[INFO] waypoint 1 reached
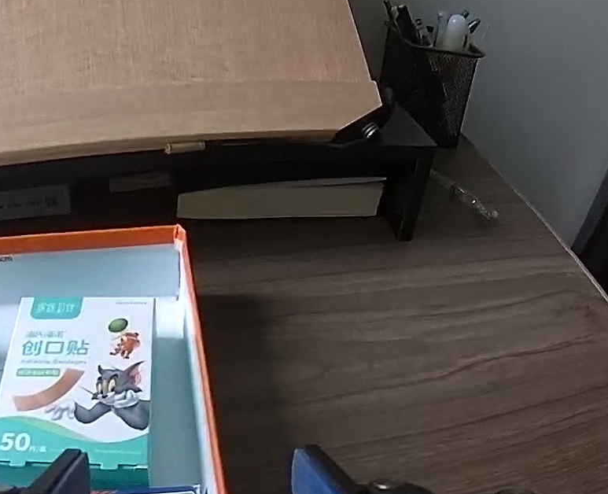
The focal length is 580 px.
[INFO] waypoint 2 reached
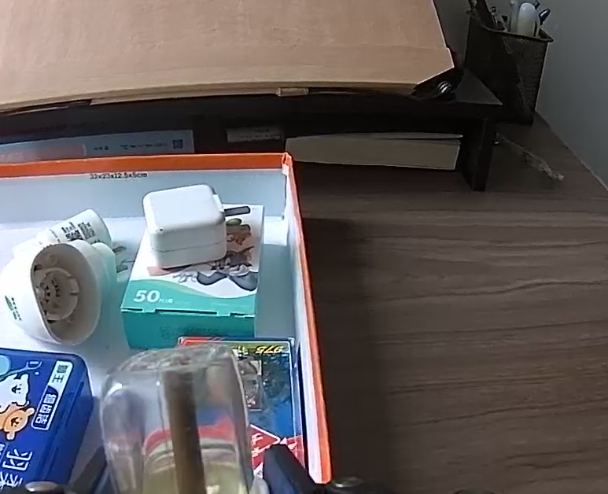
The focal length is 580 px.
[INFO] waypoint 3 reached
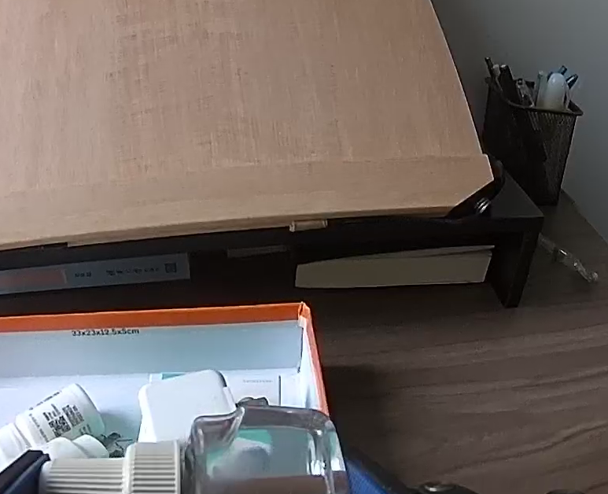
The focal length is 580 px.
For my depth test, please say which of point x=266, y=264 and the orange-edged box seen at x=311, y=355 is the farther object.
Point x=266, y=264.
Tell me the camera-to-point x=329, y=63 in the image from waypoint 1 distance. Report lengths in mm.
359 millimeters.
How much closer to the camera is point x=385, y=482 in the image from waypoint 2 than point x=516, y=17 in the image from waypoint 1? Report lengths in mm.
318 millimeters.
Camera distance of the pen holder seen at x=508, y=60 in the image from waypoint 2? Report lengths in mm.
540 millimeters.
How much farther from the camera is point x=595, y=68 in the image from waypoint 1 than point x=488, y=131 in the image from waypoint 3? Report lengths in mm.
100 millimeters.
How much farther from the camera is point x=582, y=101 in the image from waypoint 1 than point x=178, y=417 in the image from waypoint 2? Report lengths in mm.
554 millimeters.
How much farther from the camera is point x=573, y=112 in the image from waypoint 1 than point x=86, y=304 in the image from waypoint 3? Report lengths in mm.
280 millimeters.
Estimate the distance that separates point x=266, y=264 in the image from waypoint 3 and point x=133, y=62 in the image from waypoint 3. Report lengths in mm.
171 millimeters.
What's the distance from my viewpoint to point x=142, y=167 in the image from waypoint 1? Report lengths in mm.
313 millimeters.
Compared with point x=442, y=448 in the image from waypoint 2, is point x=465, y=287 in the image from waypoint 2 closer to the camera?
Nope.
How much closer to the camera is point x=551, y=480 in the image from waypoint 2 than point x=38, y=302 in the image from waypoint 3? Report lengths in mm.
135 millimeters.
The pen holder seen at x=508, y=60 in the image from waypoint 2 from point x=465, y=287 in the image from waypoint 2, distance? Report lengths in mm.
293 millimeters.
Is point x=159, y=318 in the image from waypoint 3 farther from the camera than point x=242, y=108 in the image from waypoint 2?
Nope.
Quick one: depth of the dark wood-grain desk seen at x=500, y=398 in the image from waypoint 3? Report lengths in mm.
335 millimeters.
